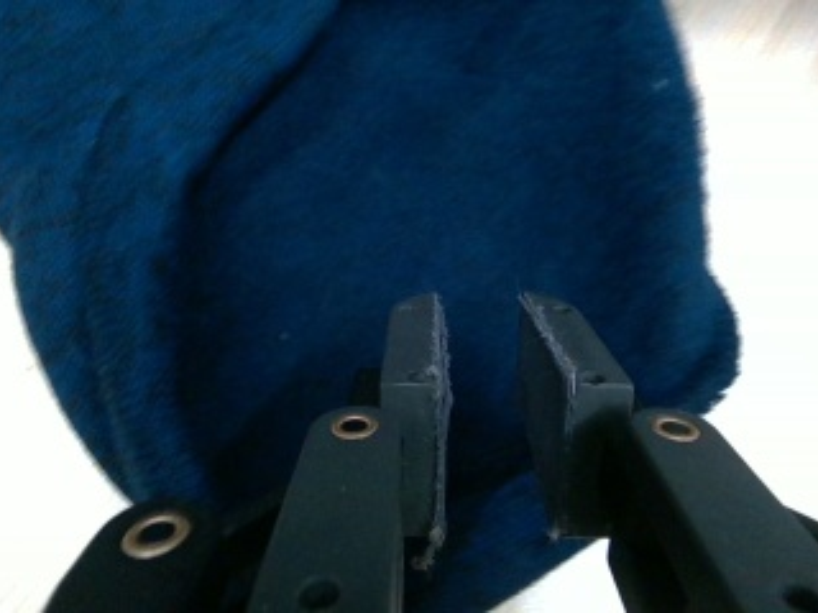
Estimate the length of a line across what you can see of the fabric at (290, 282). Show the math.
True span ≈ 13.8 cm
Endpoints: (19, 282), (714, 282)
Span in pixels = 714 - 19 = 695 px
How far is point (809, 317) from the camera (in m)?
0.145
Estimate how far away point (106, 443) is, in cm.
9.8
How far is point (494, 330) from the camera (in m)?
0.123
